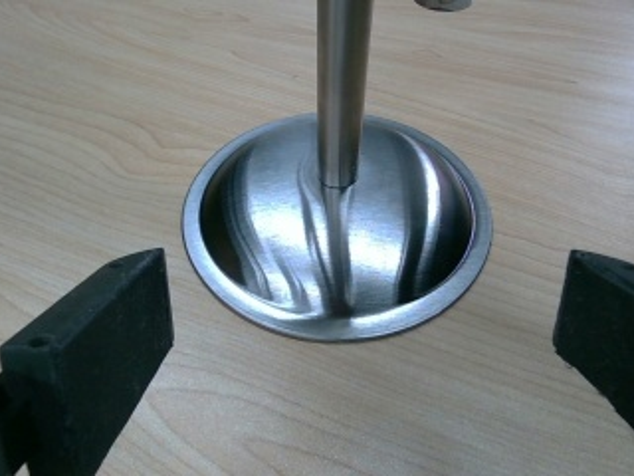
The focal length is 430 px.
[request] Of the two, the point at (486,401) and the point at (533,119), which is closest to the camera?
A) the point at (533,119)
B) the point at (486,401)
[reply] B
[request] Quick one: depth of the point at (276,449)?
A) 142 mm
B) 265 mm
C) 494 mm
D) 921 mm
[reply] A
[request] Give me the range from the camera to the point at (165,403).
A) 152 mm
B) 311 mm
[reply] A
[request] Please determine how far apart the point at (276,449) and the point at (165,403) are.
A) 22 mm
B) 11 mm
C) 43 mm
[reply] C
